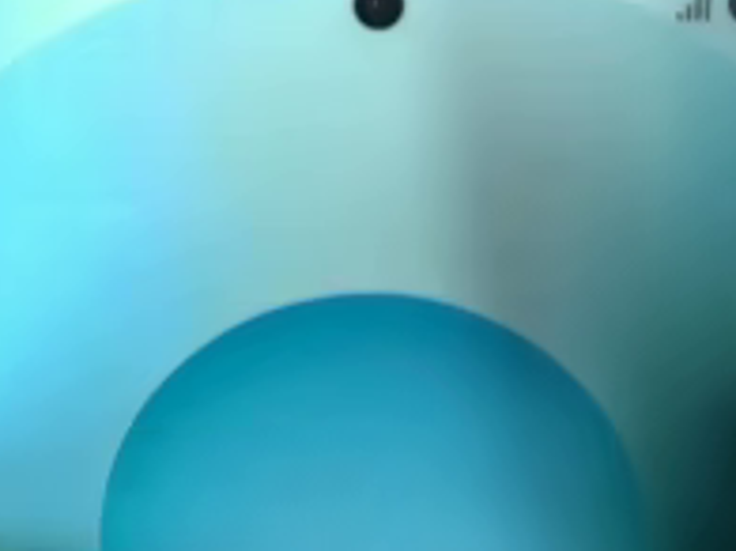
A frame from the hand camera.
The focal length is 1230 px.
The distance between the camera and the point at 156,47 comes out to 8.2 centimetres.
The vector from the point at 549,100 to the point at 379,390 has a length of 2.3 centimetres.
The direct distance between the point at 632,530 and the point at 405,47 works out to 3.8 centimetres.
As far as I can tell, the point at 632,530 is 9.0 centimetres from the camera.
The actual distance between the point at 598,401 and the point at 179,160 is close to 3.4 centimetres.
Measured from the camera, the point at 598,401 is 8.7 centimetres away.
